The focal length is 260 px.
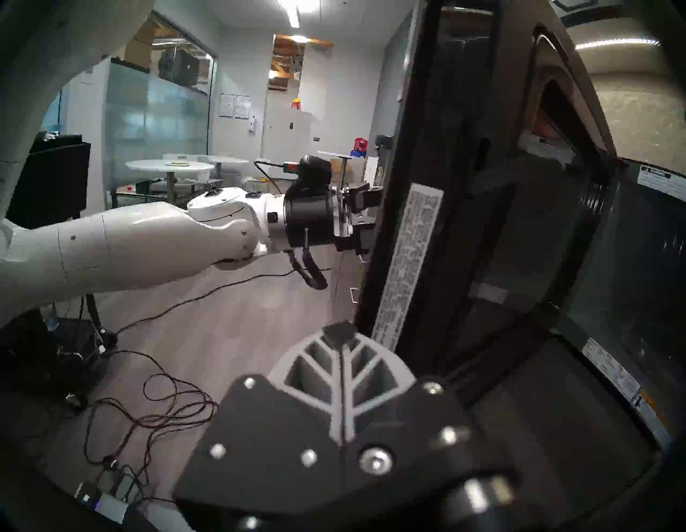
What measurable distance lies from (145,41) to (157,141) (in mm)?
1277

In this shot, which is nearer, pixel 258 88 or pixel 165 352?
pixel 165 352

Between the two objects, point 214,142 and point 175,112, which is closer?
point 175,112

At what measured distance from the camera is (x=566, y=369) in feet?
1.005

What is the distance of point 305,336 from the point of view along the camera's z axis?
5.197 ft

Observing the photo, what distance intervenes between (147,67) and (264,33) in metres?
2.236

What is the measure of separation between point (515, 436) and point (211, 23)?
17.591ft

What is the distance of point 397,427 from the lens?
2.30 inches

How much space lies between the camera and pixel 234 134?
448.7cm

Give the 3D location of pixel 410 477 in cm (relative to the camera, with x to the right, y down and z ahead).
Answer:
(1.4, 4.3, 4.5)

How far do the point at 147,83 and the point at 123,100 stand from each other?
1.627 feet

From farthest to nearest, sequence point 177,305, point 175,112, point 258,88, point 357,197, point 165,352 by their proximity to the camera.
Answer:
point 258,88 → point 175,112 → point 177,305 → point 165,352 → point 357,197

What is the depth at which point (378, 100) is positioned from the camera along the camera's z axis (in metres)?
4.303

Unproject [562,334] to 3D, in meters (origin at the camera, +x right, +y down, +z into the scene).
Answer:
(0.363, 0.121, 0.370)

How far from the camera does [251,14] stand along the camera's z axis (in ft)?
10.762

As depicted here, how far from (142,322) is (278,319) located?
0.828 meters

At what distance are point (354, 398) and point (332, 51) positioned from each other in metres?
5.609

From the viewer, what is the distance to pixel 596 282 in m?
0.347

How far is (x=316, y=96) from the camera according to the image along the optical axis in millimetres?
4563

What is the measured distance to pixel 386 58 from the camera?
4.079 metres

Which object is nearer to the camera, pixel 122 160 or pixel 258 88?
pixel 122 160

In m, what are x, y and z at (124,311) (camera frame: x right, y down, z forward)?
(-1.364, 0.324, 1.476)

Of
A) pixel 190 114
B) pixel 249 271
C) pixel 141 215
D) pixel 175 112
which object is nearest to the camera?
pixel 141 215
